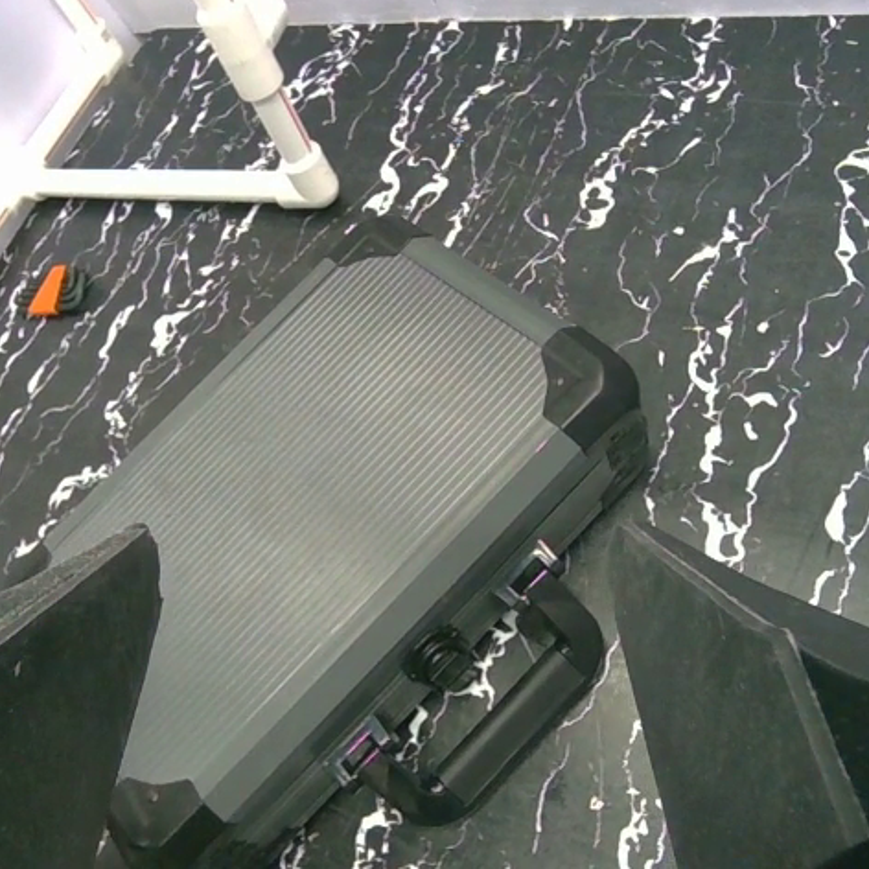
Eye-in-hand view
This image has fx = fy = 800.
Question: In the left-right direction, how far is the handle from the fingers?
Answer: 3.1 centimeters right.

Question: From this vantage point, how far off is the handle?
Answer: 39.3 centimeters.

